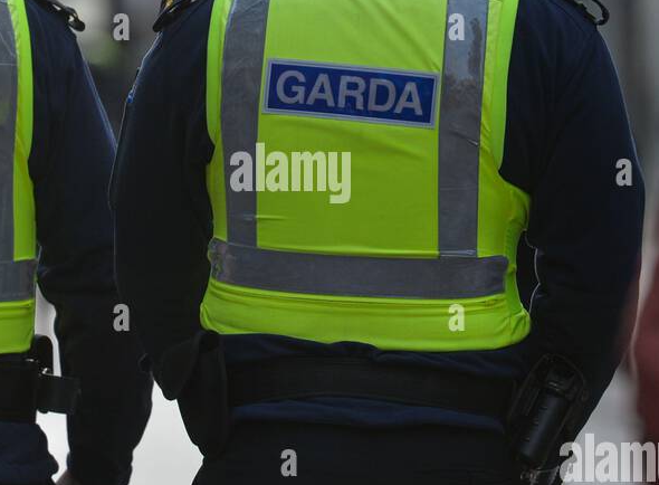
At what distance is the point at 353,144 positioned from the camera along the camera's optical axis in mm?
3881

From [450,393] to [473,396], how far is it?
4cm

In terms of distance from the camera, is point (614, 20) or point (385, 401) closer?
point (385, 401)

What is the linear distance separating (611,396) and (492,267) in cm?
1073

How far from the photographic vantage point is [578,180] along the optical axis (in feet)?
12.8

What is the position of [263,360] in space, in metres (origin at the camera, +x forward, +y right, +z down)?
(3.82, -0.10, 0.18)

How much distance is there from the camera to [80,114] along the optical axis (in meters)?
4.23

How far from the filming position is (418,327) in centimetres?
385

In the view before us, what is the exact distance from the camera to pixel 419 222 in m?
3.89

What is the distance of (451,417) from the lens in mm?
3794

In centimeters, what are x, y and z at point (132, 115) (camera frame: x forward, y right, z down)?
(395, -31, -20)

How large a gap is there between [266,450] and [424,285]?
1.17 feet

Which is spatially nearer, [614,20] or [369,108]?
[369,108]

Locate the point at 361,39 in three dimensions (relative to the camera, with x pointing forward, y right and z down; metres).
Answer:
(3.92, 0.05, -0.31)

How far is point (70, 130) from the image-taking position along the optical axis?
13.8 ft

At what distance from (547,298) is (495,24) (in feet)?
1.44

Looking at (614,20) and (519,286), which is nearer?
(519,286)

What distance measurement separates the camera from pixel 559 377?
392 centimetres

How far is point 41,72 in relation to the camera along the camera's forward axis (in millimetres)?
4206

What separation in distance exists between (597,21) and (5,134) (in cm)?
98

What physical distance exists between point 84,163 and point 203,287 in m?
0.32
